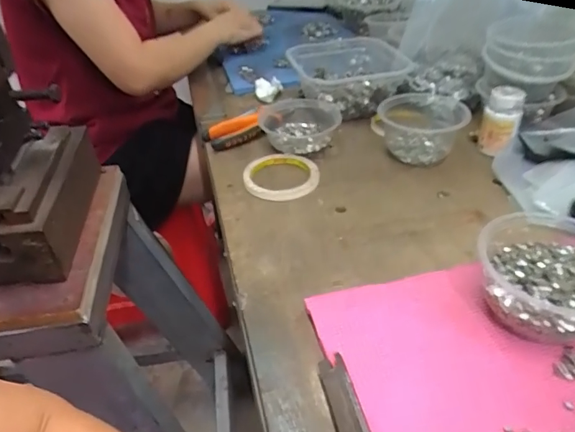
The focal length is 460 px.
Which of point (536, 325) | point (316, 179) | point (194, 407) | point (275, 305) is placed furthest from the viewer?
point (194, 407)

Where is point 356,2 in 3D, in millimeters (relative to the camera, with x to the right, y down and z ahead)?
(159, -491, 1054)

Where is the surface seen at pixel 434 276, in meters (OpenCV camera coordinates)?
(0.138, 0.056, 0.429)

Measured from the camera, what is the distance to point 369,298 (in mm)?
409

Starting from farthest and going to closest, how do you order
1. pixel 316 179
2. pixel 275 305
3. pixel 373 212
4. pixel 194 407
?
pixel 194 407, pixel 316 179, pixel 373 212, pixel 275 305

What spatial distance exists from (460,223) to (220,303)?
0.86 metres

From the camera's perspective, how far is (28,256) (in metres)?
0.48

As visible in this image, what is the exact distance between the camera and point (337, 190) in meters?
0.57

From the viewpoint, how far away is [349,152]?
664 millimetres

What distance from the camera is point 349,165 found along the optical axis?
0.64 m

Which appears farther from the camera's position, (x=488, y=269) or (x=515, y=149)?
(x=515, y=149)

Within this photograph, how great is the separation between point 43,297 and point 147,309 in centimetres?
44.0

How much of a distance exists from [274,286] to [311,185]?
17.3 centimetres

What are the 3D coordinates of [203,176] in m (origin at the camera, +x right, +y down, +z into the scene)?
(-0.173, -0.081, 0.942)

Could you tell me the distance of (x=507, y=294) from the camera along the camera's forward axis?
369 millimetres

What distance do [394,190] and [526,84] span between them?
230 mm

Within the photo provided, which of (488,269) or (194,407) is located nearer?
(488,269)

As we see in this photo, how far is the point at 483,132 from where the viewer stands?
1.992ft

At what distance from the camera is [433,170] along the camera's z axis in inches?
23.76

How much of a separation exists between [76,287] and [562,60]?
65.2cm

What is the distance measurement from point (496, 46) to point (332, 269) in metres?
0.41

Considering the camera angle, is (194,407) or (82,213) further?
(194,407)

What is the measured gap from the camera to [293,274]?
1.503 ft
